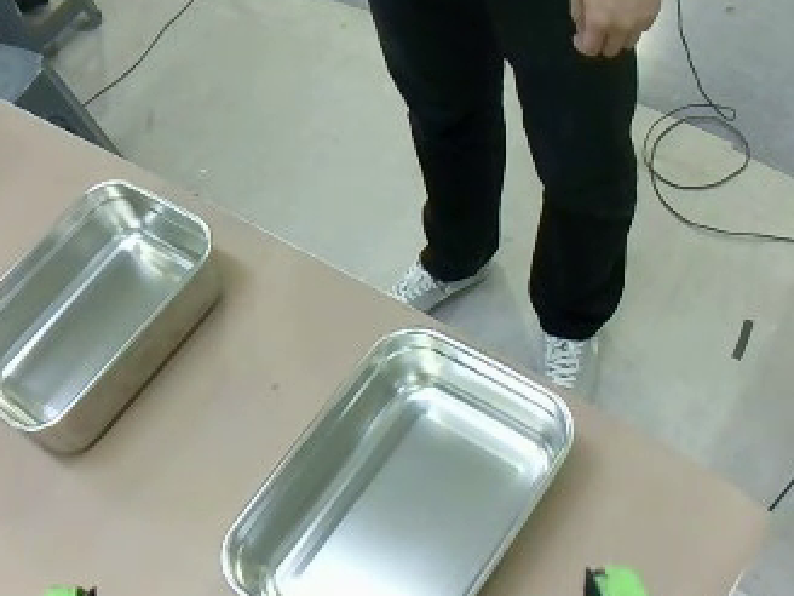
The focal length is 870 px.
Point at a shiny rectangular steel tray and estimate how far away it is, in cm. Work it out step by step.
Location: (383, 522)
Edges: (308, 431), (492, 565)
Apparent size = √((492 − 308)² + (565 − 431)²) = 228 px
Physical size ≈ 13.0 cm
Depth = focal length × physical size ÷ apparent size = 870 × 13.0 ÷ 228 = 49.6 cm
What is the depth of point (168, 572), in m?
0.517
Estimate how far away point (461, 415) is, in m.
0.522
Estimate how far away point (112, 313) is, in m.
0.627
